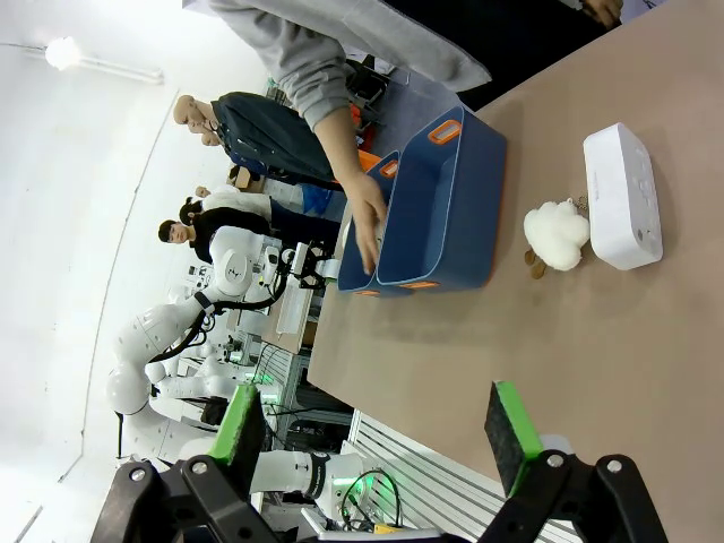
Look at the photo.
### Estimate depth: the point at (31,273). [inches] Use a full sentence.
The point at (31,273) is at a depth of 136.8 inches.

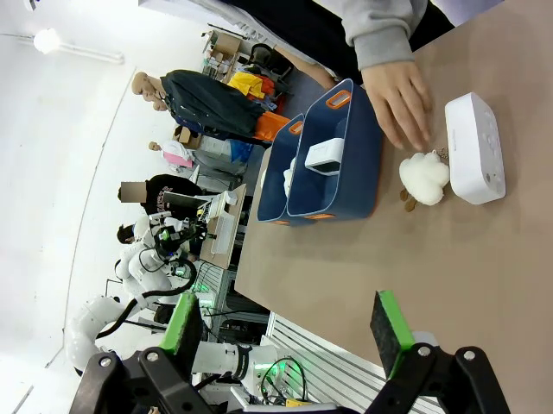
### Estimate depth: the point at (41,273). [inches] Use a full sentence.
The point at (41,273) is at a depth of 141.4 inches.

